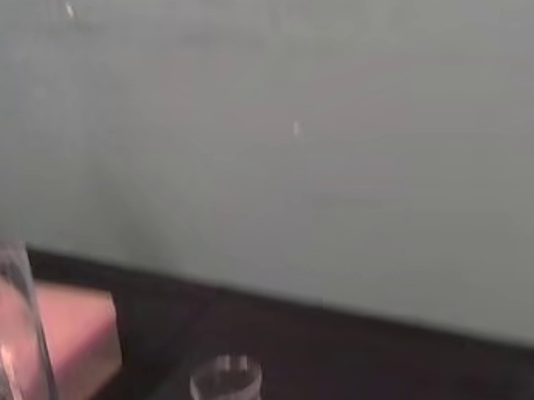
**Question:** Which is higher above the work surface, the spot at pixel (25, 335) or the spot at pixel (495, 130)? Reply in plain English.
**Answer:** It's the spot at pixel (25, 335).

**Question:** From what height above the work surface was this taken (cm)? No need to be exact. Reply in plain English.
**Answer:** It's 27 centimetres up.

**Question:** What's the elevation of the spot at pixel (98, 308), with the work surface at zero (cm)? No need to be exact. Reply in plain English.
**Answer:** Its height is 5 centimetres.

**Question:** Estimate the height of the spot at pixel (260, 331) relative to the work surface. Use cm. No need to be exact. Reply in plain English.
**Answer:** Its height is 0 centimetres.

